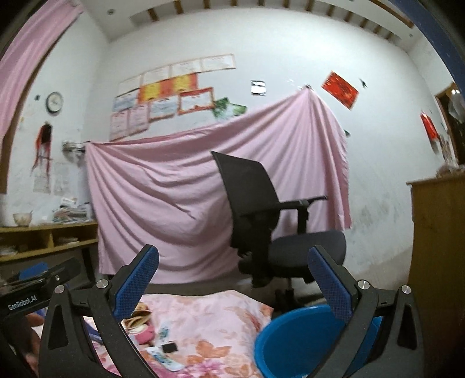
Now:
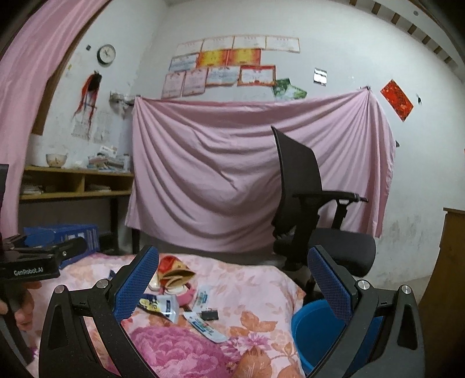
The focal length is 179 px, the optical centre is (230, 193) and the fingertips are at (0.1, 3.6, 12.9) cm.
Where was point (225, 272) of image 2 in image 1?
[182, 305]
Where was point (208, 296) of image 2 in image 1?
[169, 330]
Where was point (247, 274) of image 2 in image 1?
[202, 304]
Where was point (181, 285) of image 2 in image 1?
[141, 325]
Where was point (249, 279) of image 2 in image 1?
[204, 308]
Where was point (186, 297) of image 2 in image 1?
[146, 334]
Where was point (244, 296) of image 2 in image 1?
[200, 325]
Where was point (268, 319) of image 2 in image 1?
[221, 345]
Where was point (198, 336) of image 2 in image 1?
[158, 367]
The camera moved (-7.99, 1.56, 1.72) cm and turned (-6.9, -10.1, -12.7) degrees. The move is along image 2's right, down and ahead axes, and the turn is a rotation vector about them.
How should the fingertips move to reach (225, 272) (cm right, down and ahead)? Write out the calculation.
Same point in image 1: (182, 305)
Lens distortion: too large to triangulate
Depth by eye: about 36.0 cm
Right of the camera: about -1.2 cm
Down from the camera: about 16.8 cm
Offset = (right, down, depth) - fingertips = (-1.2, 16.8, 36.0) - (0.1, 3.6, 12.9) = (-1.3, 13.2, 23.1) cm
Is that point where the fingertips would close? no
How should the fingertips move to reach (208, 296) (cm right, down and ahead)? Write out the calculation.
Same point in image 1: (169, 330)
Lens distortion: too large to triangulate
Depth by eye: about 28.5 cm
Right of the camera: about -4.1 cm
Down from the camera: about 18.6 cm
Offset = (right, down, depth) - fingertips = (-4.1, 18.6, 28.5) - (0.1, 3.6, 12.9) = (-4.2, 15.0, 15.6) cm
Is that point where the fingertips would close? no
